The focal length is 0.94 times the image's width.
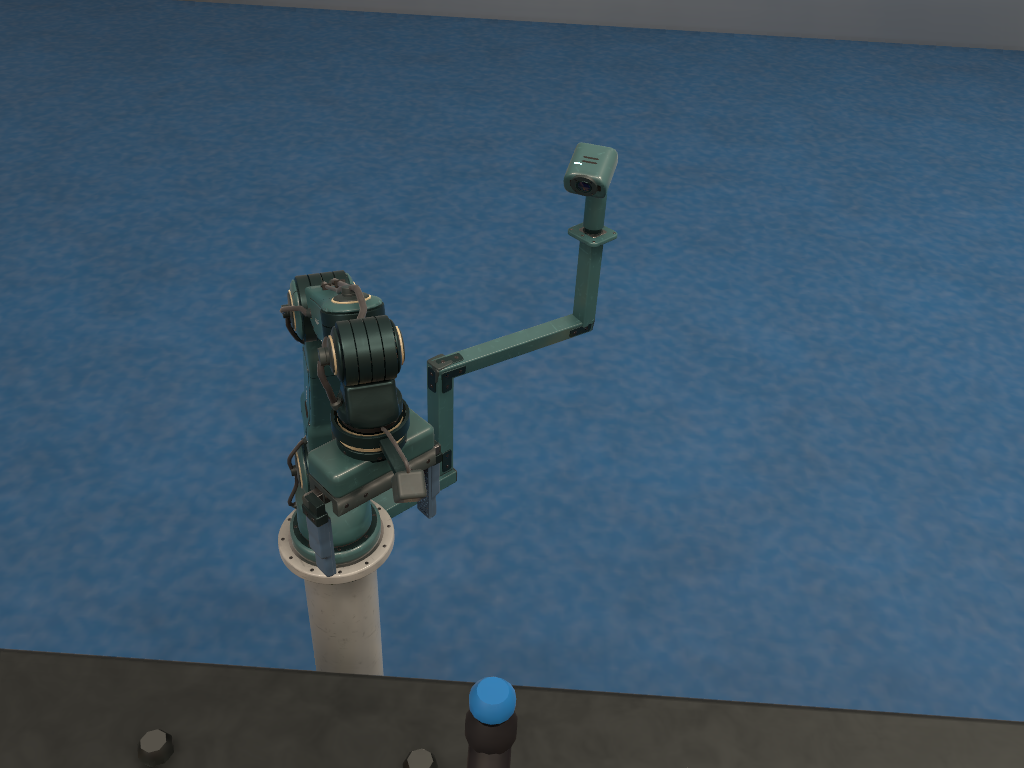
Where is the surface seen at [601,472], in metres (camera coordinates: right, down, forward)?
(0.276, 0.273, 2.983)

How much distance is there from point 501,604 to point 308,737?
135.9cm

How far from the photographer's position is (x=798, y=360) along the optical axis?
3500 mm

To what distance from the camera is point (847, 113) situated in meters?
5.417

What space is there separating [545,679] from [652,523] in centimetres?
63.5

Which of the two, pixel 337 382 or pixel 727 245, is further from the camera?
pixel 727 245

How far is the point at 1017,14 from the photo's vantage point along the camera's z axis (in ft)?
20.658

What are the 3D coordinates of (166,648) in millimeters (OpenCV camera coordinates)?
(-860, 659, 2405)

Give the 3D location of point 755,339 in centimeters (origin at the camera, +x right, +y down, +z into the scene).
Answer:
(90.7, -16.6, 359.5)

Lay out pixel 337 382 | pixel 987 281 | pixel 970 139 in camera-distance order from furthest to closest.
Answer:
pixel 970 139 > pixel 987 281 > pixel 337 382

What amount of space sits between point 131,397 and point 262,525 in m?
0.778

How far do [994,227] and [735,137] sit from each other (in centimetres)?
136.3

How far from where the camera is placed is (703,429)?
10.392 ft

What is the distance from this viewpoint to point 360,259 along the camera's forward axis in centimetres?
393.5

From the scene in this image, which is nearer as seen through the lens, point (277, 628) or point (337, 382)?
point (337, 382)

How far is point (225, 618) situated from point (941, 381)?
8.303 ft

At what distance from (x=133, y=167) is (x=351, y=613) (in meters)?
3.612

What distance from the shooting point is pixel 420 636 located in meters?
2.466

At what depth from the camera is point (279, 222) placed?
163.46 inches

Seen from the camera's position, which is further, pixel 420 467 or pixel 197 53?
pixel 197 53

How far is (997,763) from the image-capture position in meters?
1.237

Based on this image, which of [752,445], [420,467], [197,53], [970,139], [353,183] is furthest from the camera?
[197,53]

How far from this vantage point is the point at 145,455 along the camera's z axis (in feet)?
9.704
